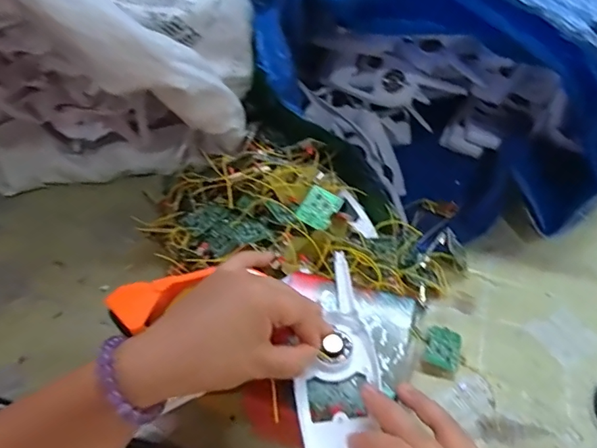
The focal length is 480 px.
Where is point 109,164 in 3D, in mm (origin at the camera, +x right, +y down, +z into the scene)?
(-230, -73, 623)

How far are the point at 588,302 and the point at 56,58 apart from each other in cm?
65.8

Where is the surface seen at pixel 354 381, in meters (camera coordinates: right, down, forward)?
(0.042, 0.117, 0.347)

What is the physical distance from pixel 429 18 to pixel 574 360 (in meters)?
0.38

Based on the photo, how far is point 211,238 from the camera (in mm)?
490

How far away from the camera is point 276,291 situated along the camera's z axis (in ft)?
1.04

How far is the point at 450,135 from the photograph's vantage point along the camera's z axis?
0.61 meters

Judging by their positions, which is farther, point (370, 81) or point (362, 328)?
point (370, 81)

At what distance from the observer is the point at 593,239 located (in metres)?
0.52

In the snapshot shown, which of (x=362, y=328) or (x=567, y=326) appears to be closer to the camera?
(x=362, y=328)

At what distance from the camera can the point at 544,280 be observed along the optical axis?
501mm

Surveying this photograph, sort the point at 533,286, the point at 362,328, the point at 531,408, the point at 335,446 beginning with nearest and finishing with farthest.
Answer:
the point at 335,446, the point at 362,328, the point at 531,408, the point at 533,286

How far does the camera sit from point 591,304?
1.557 ft

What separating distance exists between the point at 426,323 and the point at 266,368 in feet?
0.71

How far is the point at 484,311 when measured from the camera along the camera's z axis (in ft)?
1.56

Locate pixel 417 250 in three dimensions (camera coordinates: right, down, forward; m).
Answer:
(0.134, 0.029, 0.516)

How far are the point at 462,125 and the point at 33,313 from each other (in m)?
0.54

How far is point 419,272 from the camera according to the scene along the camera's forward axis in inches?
19.40

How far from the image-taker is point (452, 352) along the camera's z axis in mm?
441

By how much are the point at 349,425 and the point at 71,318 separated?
32.3 cm

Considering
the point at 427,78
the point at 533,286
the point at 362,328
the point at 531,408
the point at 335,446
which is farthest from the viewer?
the point at 427,78

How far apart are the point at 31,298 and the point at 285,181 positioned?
0.28m
